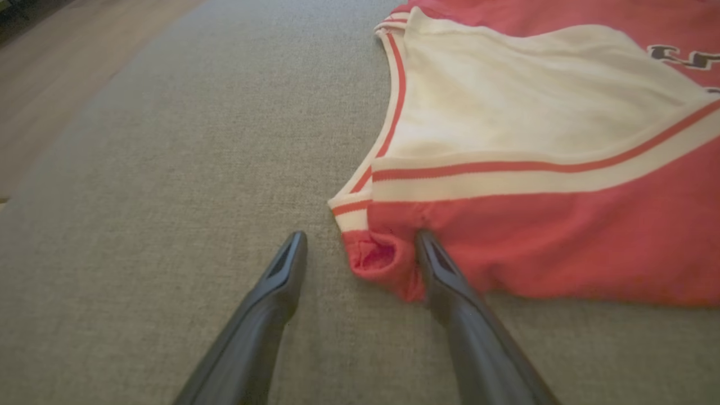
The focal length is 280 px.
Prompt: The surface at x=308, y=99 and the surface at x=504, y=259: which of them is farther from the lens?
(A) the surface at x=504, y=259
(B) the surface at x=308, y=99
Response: B

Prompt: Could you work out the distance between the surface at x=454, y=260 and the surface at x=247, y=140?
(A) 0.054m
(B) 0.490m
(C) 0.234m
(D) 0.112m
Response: D

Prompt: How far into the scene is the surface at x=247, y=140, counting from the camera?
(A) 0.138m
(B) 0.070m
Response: A

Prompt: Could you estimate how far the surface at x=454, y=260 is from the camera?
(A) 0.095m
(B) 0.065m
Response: A

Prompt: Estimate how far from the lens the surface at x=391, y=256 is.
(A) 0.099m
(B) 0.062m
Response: A

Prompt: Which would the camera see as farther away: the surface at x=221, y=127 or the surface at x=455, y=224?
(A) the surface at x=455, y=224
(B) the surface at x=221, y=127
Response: B

